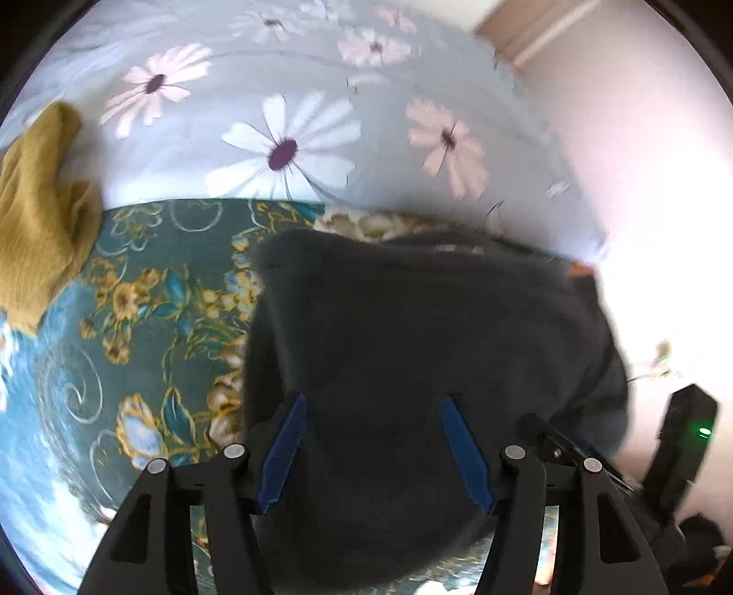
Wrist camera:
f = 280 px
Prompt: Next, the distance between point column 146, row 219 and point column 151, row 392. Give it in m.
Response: 0.207 m

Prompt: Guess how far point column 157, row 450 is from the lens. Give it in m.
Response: 0.229 m

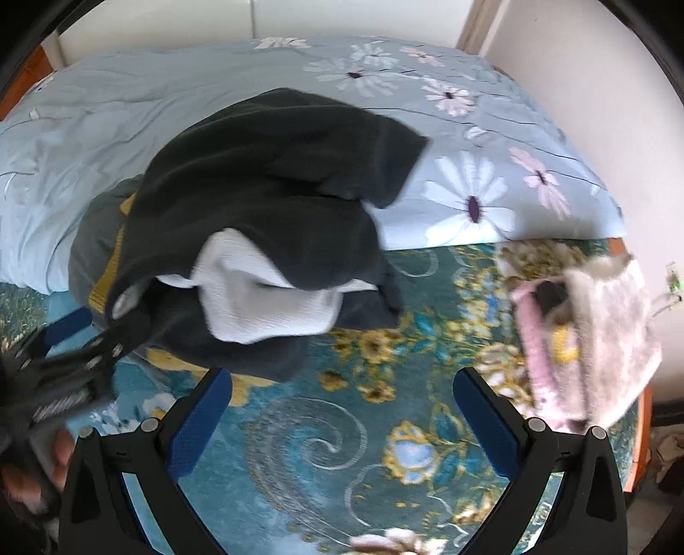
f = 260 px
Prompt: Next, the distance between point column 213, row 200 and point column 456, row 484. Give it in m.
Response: 0.437 m

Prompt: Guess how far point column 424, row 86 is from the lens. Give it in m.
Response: 0.434 m

